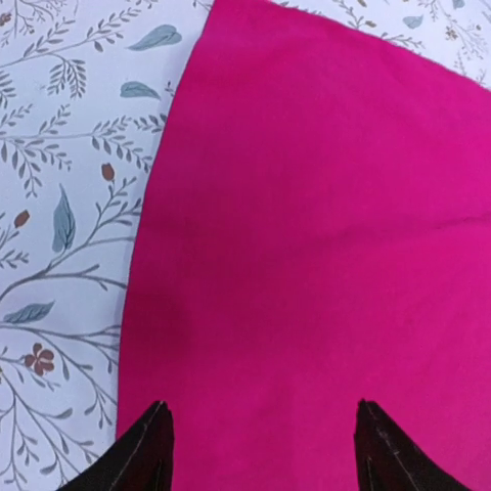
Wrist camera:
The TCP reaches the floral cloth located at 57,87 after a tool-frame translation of 11.4 cm to the left, 9.6 cm up and 11.5 cm forward.
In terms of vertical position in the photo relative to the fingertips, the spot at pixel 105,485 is further down.
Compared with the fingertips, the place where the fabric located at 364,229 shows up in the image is higher.
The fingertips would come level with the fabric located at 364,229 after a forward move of 9.8 cm.
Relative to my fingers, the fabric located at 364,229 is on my right.
